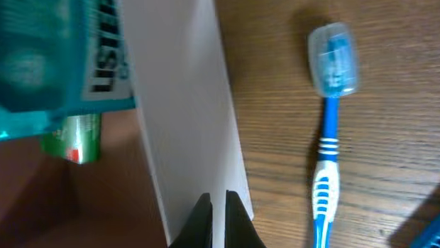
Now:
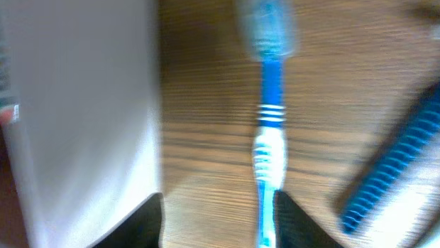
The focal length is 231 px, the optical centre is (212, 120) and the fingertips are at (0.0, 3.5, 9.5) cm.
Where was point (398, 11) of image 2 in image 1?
out of view
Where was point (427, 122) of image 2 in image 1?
out of view
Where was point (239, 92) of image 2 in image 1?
[297, 124]
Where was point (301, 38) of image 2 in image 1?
[362, 76]
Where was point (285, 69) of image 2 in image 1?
[343, 103]
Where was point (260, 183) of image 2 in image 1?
[319, 218]
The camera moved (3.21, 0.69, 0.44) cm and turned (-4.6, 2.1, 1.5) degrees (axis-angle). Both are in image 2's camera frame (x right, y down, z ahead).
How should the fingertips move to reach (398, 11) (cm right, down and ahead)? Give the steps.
In image 1: out of view, so can't triangulate
Depth by eye ≈ 10.9 cm
Right of the camera = (x − centre x) × depth ÷ focal length = (398 − 212) × 10.9 ÷ 231 = 8.8 cm
Down from the camera = (y − centre y) × depth ÷ focal length = (11 − 120) × 10.9 ÷ 231 = -5.1 cm
Offset = (right, down, depth) − fingertips = (8.8, -5.1, 10.9) − (0.0, 3.5, 9.5) = (8.8, -8.6, 1.4) cm
Between the fingers? no
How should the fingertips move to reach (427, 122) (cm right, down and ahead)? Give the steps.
In image 1: out of view, so can't triangulate
Depth by eye ≈ 10.9 cm
Right of the camera ≈ 10.3 cm
Down from the camera ≈ 0.1 cm
Offset = (right, down, depth) − fingertips = (10.3, 0.1, 10.9) − (0.0, 3.5, 9.5) = (10.3, -3.4, 1.4) cm
Between the fingers? no
